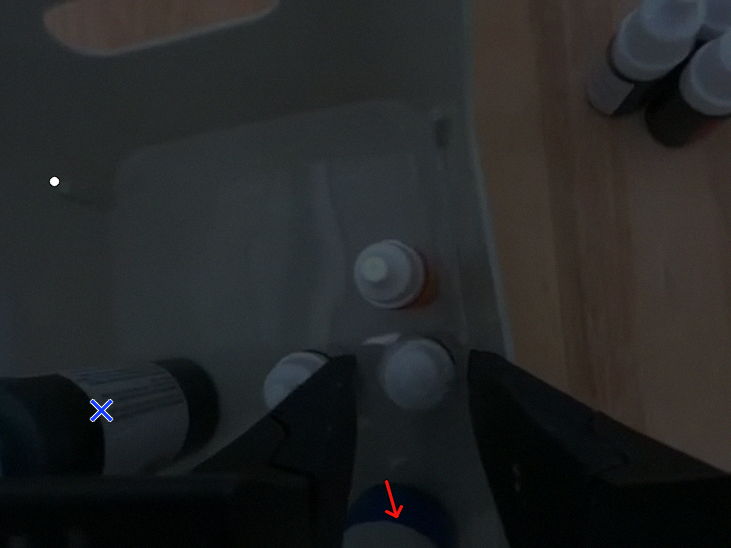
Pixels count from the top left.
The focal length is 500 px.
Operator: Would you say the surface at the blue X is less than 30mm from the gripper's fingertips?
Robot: no
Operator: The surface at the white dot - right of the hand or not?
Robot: no
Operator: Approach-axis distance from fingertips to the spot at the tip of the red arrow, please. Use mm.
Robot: 7mm
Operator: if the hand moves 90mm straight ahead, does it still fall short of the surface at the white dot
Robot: no
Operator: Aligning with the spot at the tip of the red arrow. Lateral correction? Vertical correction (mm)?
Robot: 1mm left, 51mm down
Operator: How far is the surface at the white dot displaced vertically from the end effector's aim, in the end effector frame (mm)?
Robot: 31mm up
